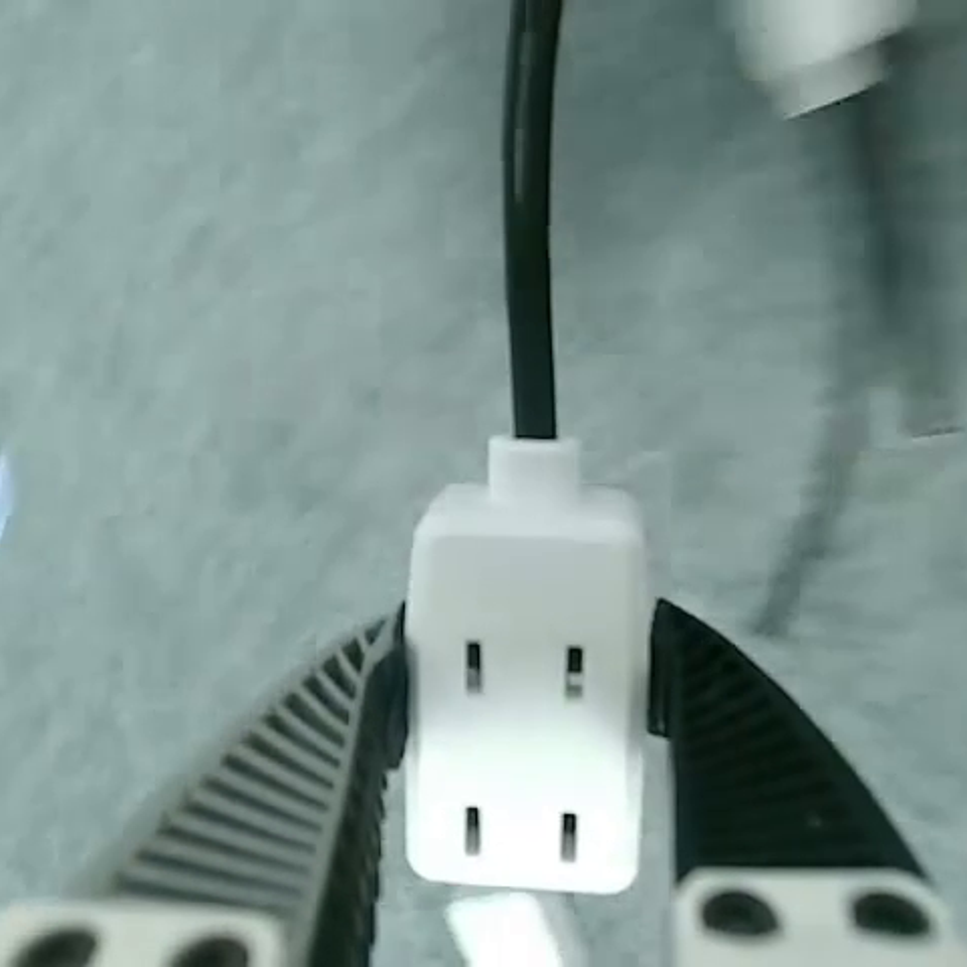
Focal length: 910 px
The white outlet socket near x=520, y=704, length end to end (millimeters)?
59 mm
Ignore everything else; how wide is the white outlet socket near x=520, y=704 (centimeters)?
3.0 cm
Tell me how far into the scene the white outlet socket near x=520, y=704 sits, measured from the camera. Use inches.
4.5 in
